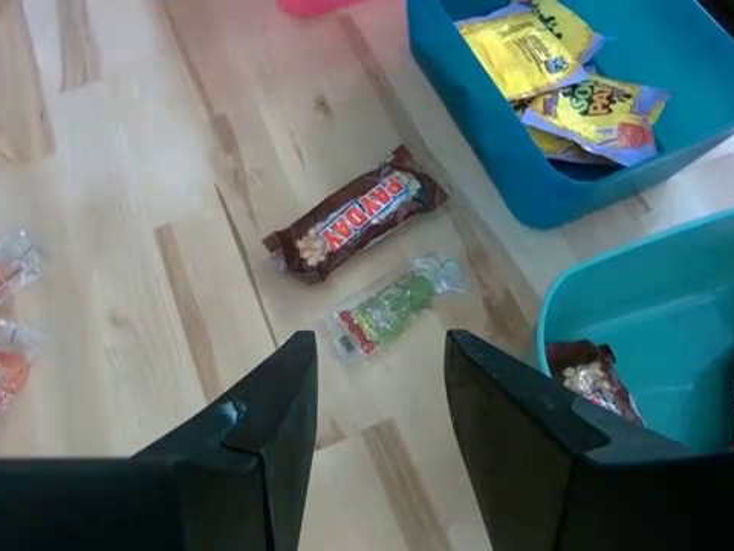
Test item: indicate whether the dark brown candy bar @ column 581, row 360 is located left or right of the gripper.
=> right
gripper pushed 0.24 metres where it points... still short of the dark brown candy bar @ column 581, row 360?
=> no
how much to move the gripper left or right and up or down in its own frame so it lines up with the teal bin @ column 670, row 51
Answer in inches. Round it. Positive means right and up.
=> 7, 3
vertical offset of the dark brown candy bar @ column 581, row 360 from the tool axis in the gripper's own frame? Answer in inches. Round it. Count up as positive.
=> -3
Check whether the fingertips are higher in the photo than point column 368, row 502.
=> yes
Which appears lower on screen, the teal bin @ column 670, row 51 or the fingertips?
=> the fingertips
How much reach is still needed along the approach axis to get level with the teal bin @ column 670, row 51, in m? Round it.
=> 0.21
